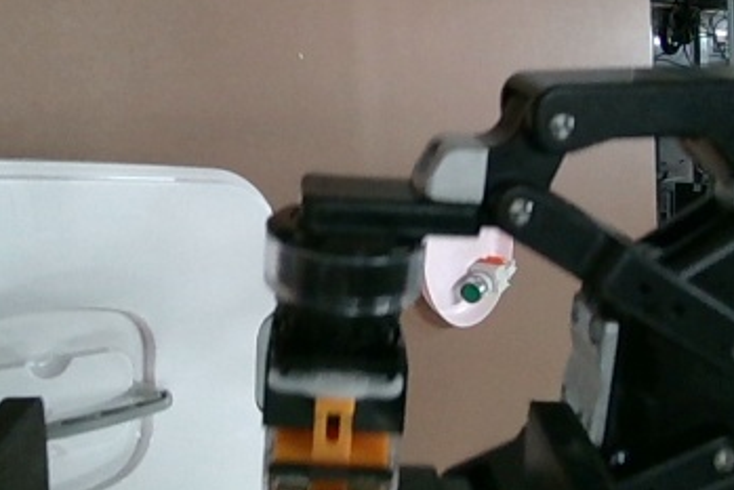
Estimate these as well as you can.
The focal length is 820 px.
Determine whether the switch located at (335, 381) is within 30 mm of the end-effector fingertips.
Answer:
yes
